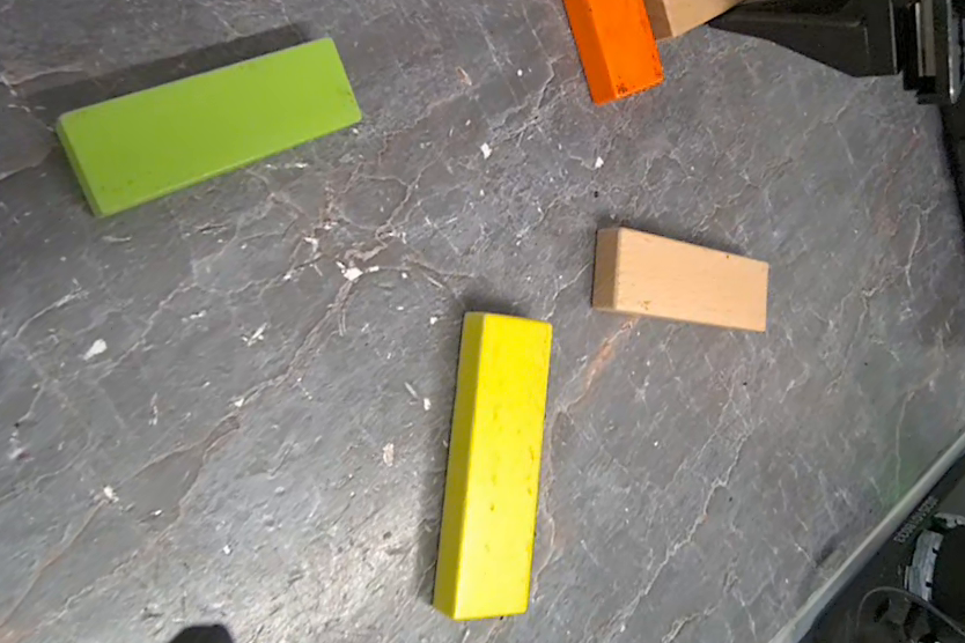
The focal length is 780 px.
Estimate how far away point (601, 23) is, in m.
0.29
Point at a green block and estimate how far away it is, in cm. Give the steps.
Position in the image: (182, 132)
Edge pixels: (73, 169), (344, 71)
Size in pixels = √((344 − 73)² + (169 − 71)²) = 288 px
Physical size ≈ 7.4 cm
Depth = focal length × physical size ÷ size in pixels = 780 × 7.4 ÷ 288 = 20.0 cm
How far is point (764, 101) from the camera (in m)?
0.37
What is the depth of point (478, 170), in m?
0.27
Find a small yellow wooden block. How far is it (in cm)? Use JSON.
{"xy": [660, 276], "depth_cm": 30.1}
